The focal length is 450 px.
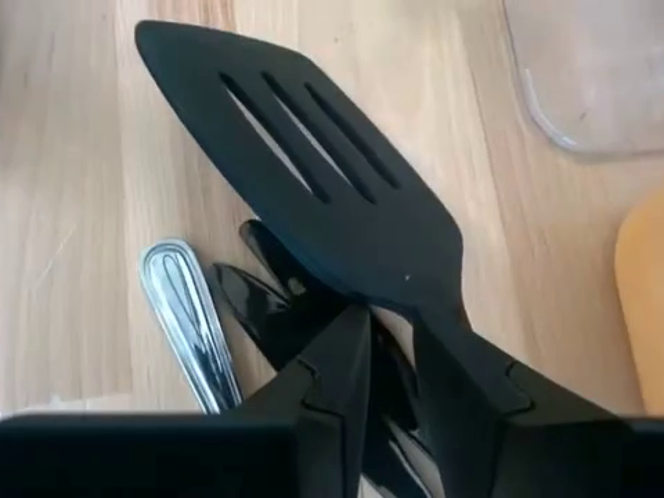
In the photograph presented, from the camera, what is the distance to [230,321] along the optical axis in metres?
0.160

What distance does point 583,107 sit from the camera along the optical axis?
0.184 metres

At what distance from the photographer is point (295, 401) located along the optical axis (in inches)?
2.41

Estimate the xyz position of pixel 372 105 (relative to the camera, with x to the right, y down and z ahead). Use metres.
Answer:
(0.017, -0.057, 0.179)

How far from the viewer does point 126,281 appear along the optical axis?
162 mm

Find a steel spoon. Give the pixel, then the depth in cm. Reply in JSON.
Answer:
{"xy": [190, 325], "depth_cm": 15.8}

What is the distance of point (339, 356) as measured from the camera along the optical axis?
0.250ft

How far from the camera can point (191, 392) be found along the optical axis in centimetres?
15.6

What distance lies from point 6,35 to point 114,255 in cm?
9.9

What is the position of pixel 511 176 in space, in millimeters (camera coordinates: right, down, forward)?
(72, -29, 177)

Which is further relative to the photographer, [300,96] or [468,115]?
[468,115]

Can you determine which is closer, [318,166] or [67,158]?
[318,166]

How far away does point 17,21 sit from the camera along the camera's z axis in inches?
7.06

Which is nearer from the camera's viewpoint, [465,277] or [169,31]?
[169,31]

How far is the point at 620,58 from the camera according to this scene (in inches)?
7.48

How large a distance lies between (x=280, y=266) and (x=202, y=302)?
32 millimetres

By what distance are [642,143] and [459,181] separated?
8.4 cm

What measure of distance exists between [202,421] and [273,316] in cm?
11.6
